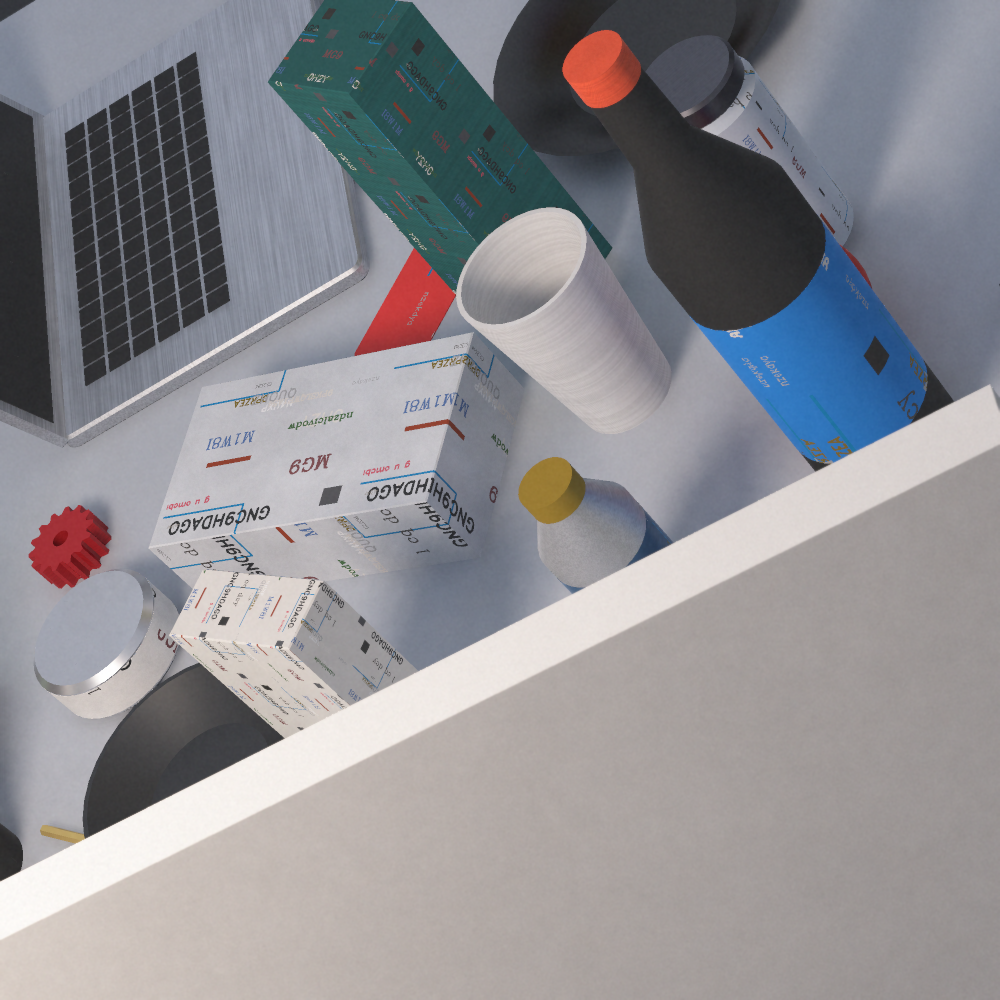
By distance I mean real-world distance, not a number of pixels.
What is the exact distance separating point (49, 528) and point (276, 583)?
40.1 cm

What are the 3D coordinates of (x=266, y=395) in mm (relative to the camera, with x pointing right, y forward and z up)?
(-133, 1724, 60)

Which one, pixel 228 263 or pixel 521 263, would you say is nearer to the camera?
pixel 521 263

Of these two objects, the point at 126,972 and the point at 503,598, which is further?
the point at 503,598

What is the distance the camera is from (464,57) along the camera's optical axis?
1908mm

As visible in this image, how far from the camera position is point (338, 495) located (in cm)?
163.9

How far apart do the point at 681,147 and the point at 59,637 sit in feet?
1.84

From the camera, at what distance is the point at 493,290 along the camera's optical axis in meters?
1.61

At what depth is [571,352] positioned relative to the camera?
1572 millimetres

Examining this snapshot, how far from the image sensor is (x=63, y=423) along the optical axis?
189.1 centimetres

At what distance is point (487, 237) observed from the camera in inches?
63.12

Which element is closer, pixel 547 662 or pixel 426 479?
pixel 547 662

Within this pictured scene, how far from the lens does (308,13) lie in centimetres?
201.2

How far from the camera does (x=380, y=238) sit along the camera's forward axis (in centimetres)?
184.7

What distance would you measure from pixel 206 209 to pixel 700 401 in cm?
46.3

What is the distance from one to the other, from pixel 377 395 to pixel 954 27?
37.9 centimetres

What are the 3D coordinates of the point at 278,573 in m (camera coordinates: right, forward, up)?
(-0.124, 1.694, -0.041)
